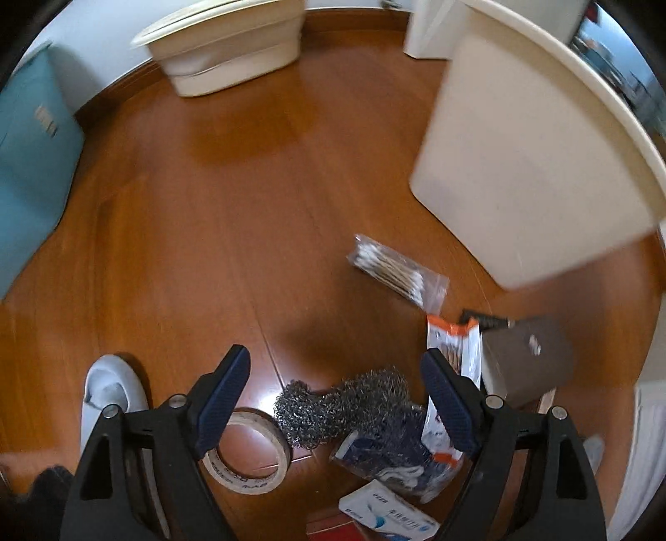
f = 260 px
Camera-to-metal scrubber at x=345, y=404 range? Measure in cm. Use a full sentence.
=> The metal scrubber at x=345, y=404 appears at a camera distance of 22.9 centimeters.
Estimate the distance between the camera and point x=345, y=229. Measure in cm. Use a full sentence.
=> The picture puts point x=345, y=229 at a depth of 29.9 centimeters.
camera to point x=262, y=383 longer than camera to the floor at x=207, y=229?
=> No.
what is the distance from camera to point x=230, y=141 minus the distance to point x=335, y=409
Measure in cm. Use a full sentence.
=> From the viewpoint, point x=230, y=141 is farther than point x=335, y=409 by approximately 11.1 centimeters.
Say how far the metal scrubber at x=345, y=404 is from the floor at x=207, y=229. Measure in cm. Use a full sentence.
=> The distance of the metal scrubber at x=345, y=404 from the floor at x=207, y=229 is about 25.8 centimeters.
Say how far point x=345, y=229 is from point x=230, y=141. Measure in cm. Use a full sentence.
=> The 3D distance between point x=345, y=229 and point x=230, y=141 comes to 23.7 centimeters.
What's the camera depth reading for point x=516, y=194? Measure in cm. Use a full sentence.
=> In this image, the depth of point x=516, y=194 is roughly 18.2 centimeters.
Given 70 centimeters, is point x=374, y=209 nearer the camera than that?
=> Yes.
